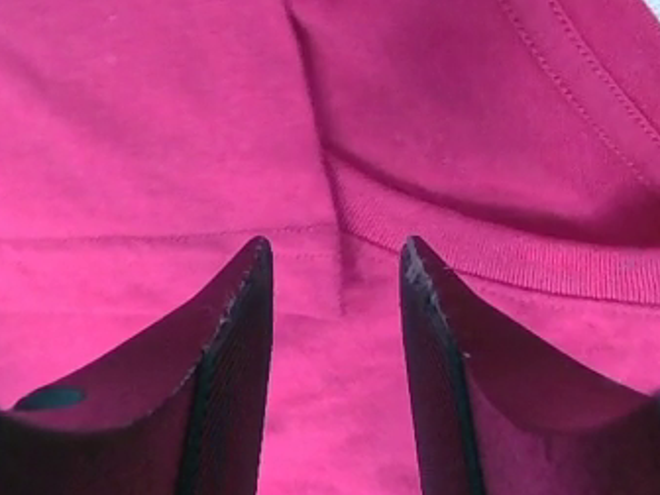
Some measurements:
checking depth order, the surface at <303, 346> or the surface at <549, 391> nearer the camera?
The surface at <549, 391>.
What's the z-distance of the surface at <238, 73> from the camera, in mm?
Roughly 163 millimetres.
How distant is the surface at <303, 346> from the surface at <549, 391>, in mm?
Roughly 122 millimetres.
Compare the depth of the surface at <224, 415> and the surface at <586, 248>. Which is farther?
The surface at <586, 248>.
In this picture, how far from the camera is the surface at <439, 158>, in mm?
Roughly 165 millimetres.
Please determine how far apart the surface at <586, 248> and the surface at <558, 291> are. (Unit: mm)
Roughly 13 millimetres.
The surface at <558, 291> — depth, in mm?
Roughly 169 millimetres.
